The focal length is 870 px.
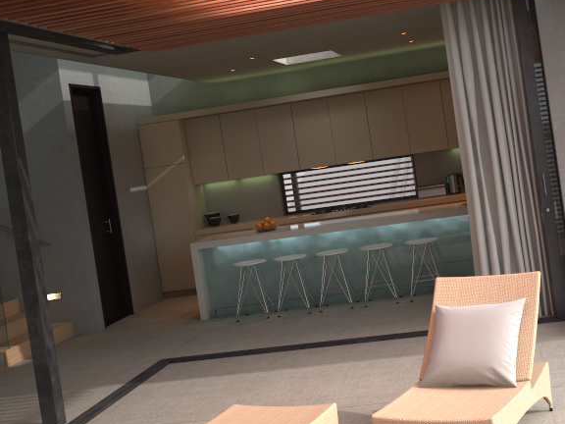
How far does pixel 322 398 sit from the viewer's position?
20.5 ft

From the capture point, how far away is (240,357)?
8.03 meters

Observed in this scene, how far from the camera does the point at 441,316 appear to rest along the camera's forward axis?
5.29m

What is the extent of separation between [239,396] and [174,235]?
5944mm

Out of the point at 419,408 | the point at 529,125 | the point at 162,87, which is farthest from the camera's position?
the point at 162,87

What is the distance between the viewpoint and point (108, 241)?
11.4m

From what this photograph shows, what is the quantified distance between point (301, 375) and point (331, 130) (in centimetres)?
555

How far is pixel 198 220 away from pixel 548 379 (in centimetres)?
799

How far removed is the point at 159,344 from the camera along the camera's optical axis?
9229mm

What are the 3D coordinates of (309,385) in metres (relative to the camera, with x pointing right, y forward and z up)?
(0.21, 6.68, -1.31)

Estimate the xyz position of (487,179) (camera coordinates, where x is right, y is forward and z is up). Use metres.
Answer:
(1.86, 7.71, 0.29)

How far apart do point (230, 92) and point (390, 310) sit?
499 cm

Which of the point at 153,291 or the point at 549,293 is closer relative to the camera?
the point at 549,293

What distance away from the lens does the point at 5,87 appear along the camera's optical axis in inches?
254

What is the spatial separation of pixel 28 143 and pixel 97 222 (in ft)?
4.32

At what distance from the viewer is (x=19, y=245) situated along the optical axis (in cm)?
654

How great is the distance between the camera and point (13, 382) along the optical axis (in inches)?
335

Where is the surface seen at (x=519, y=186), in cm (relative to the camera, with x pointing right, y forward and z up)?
(210, 753, 22)

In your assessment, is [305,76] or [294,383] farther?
[305,76]

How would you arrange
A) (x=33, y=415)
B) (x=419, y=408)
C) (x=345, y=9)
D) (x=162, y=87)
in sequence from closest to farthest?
(x=419, y=408) → (x=345, y=9) → (x=33, y=415) → (x=162, y=87)

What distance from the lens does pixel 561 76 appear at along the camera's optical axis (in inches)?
275

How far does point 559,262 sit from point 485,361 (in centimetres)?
274

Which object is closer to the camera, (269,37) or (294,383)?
(294,383)
